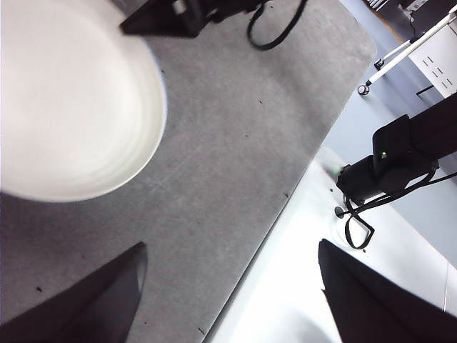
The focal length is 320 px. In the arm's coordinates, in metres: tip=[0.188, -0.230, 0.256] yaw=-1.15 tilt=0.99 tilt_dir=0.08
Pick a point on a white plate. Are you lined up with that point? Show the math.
White plate: at (71, 100)
Going straight down, the gripper lands at: (123, 322)
Gap right in the picture: about -0.091 m
Gap up in the picture: about 0.186 m
Picture right, in the arm's axes = (cos(yaw), sin(yaw)) = (cos(-1.15), sin(-1.15)) = (0.408, -0.913)
Picture up, in the arm's axes = (-sin(yaw), cos(yaw)) = (0.913, 0.408)
Move = gap right * picture right + gap up * picture up = -0.091 * (0.408, -0.913) + 0.186 * (0.913, 0.408) = (0.133, 0.159) m
Goal = tip + move = (0.188, -0.230) + (0.133, 0.159) = (0.321, -0.071) m
Length of the move = sqrt(0.133^2 + 0.159^2) = 0.207 m
Lined up (within 0.02 m)? 0.207 >= 0.02, so no
